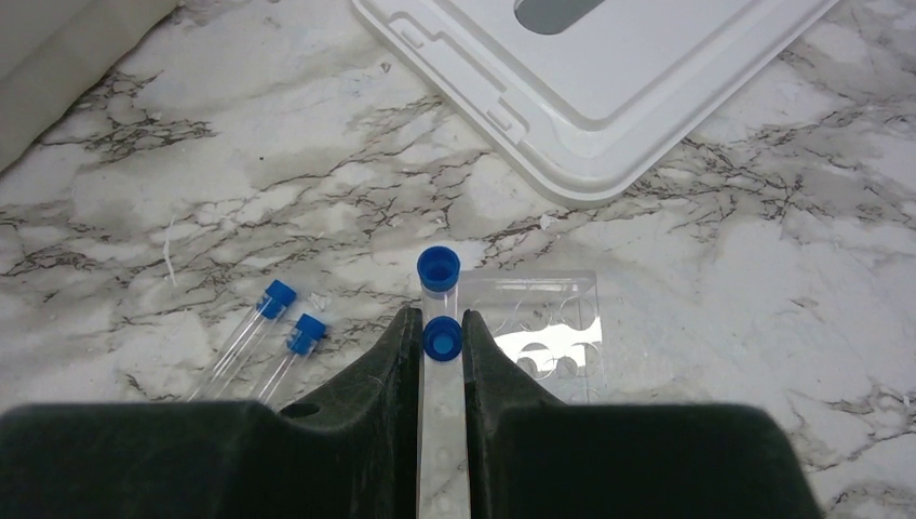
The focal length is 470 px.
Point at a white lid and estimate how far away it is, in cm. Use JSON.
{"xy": [583, 97], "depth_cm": 25.6}
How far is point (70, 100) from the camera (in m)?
0.254
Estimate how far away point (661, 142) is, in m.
0.248
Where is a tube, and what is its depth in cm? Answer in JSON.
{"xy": [258, 321], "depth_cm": 22.5}
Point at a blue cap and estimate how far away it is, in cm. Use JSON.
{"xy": [436, 264], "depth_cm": 13.7}
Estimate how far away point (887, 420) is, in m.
0.217
